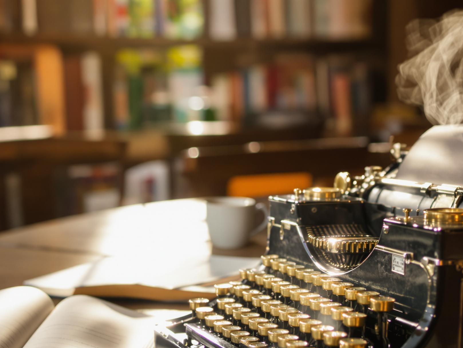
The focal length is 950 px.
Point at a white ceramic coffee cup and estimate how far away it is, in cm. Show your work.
Location: (233, 221)
Opposite edges: (207, 227), (266, 212)
Span in pixels = √((266 − 207)² + (227 − 212)²) = 61 px
Physical span ≈ 8.9 cm
Depth = focal length × physical span ÷ span in pixels = 950 × 8.9 ÷ 61 = 138.6 cm
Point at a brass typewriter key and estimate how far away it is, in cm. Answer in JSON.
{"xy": [382, 319], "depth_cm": 81.3}
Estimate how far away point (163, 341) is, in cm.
93.0
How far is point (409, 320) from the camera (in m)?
0.793
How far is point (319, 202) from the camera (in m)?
1.011
